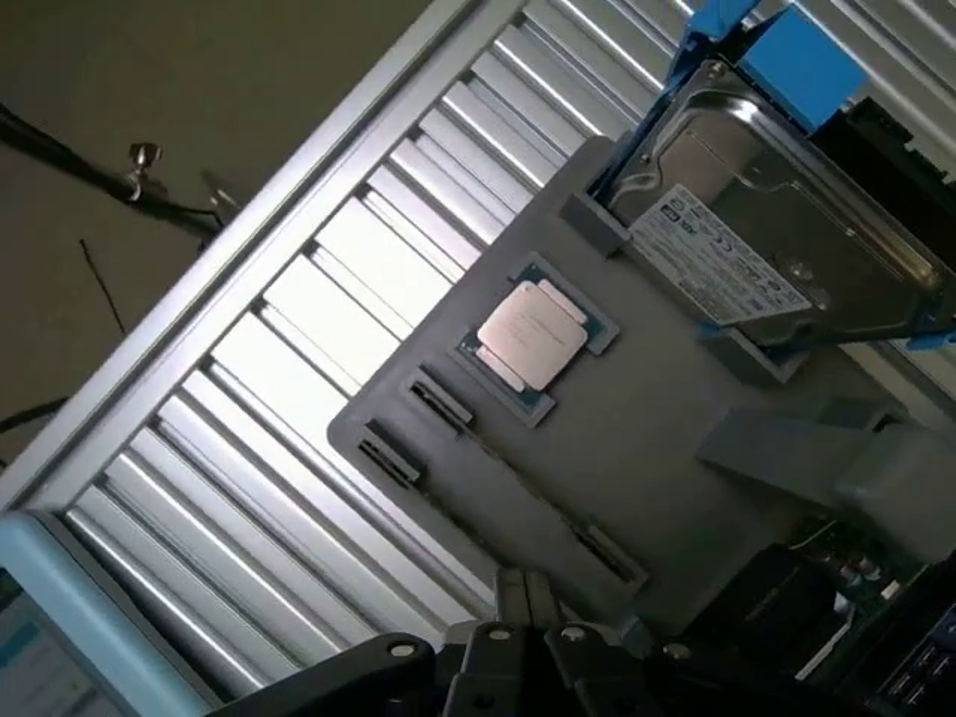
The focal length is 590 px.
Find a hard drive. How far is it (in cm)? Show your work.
Position in the image: (741, 215)
Opposite edges: (650, 132), (875, 338)
Span in pixels = √((875 − 650)² + (338 − 132)²) = 305 px
Actual span ≈ 9.8 cm
Distance = focal length × actual span / span in pixels = 590 × 9.8 / 305 = 19.0 cm
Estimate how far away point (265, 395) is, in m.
0.299
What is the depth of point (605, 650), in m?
0.103
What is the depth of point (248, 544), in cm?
29.8
